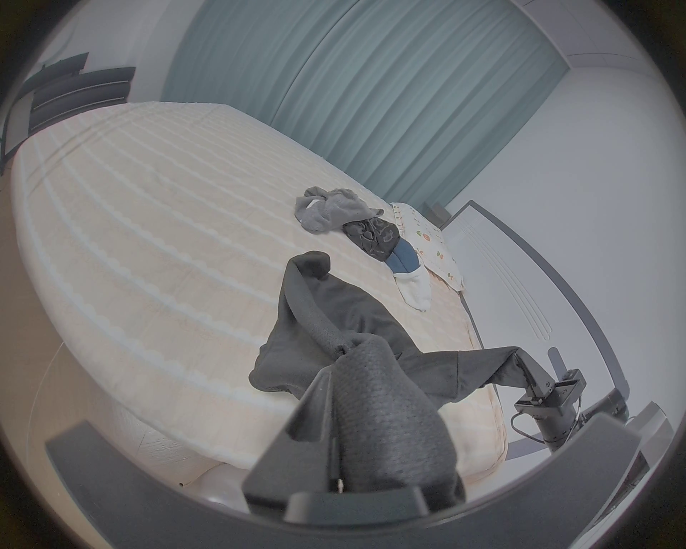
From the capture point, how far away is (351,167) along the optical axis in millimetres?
1470

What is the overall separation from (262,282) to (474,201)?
5.132ft

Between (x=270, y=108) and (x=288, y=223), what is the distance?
1.560 meters

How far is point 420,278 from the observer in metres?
0.530

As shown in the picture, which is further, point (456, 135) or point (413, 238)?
point (456, 135)

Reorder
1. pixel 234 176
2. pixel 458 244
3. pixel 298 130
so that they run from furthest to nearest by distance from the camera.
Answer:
pixel 298 130, pixel 458 244, pixel 234 176

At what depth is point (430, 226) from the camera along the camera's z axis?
1202mm

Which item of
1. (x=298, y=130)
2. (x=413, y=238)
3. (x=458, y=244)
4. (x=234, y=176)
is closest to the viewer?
(x=234, y=176)

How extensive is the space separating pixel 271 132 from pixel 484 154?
67.67 inches

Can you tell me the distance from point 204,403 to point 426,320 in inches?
22.63

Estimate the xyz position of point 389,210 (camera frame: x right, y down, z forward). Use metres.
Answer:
(0.320, -0.420, 1.181)

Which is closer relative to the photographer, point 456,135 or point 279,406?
point 279,406

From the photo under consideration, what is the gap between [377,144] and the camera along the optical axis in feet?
4.340

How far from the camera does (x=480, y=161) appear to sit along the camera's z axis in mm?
1237

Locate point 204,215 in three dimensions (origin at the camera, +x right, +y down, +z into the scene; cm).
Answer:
(-27.6, -11.8, 31.2)

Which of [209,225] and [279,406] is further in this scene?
[209,225]

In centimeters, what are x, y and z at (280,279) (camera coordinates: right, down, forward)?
(-11.3, 1.0, 33.4)

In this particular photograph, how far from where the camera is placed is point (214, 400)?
0.162 m

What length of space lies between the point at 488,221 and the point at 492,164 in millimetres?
733

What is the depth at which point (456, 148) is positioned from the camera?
4.020ft

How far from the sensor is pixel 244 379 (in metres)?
0.199

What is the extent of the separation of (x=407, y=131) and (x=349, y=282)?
4.865 ft

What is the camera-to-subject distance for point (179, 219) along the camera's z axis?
27.0cm
